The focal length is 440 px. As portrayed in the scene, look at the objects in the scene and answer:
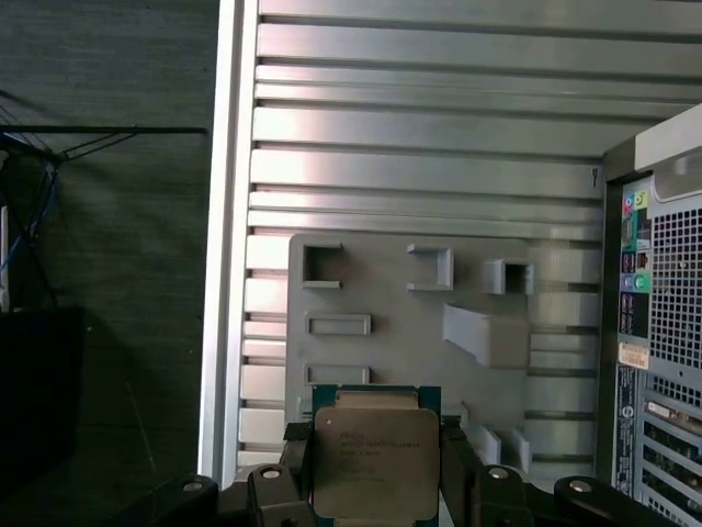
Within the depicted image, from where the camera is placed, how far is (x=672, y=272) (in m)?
0.324

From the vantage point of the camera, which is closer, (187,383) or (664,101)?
(664,101)

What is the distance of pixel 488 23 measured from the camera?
408mm

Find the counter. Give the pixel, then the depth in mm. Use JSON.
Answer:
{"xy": [439, 110], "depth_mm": 406}

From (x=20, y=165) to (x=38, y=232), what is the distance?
19.5cm

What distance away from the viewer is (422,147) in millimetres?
406

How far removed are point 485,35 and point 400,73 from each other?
8.8cm

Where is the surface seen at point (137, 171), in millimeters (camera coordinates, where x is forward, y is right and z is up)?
(1281, -625, 285)

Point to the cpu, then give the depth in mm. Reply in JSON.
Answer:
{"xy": [376, 450], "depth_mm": 148}

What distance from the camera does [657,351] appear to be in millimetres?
336

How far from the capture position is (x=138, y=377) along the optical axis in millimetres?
1252

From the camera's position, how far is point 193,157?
1.279 meters

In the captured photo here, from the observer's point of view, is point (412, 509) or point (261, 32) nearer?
point (412, 509)

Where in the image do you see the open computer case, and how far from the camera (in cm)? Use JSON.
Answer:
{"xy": [658, 329], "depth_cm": 33.7}

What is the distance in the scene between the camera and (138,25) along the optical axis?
1294 mm

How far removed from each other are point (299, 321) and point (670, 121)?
0.327 m

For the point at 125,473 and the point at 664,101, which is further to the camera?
the point at 125,473

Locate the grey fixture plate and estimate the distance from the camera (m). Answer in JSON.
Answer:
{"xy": [385, 296], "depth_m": 0.396}

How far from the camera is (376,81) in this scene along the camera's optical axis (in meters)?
0.408

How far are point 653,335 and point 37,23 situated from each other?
1706 millimetres

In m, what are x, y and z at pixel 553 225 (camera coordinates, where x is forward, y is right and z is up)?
(0.404, 0.191, 0.040)
